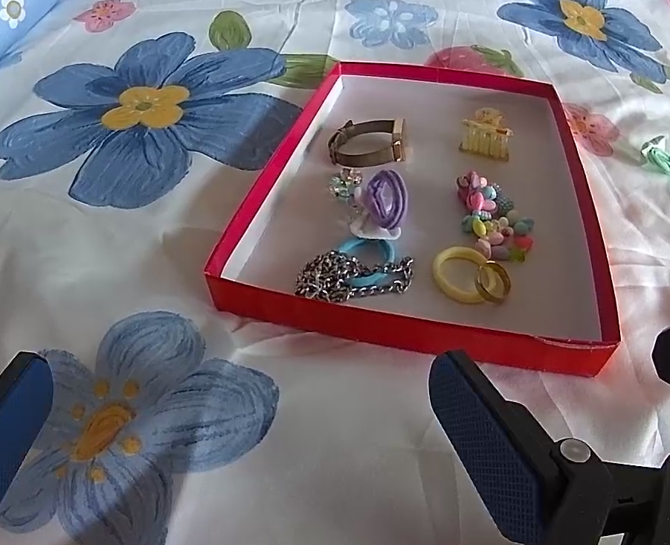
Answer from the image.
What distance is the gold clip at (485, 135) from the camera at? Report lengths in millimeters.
323 mm
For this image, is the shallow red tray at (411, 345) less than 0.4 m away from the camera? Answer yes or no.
Yes
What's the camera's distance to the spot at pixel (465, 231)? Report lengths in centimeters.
28.1 cm
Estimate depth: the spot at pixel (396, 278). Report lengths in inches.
10.1 in
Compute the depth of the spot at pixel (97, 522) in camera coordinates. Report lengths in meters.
0.147 m
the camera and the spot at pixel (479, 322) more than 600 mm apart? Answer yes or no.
No
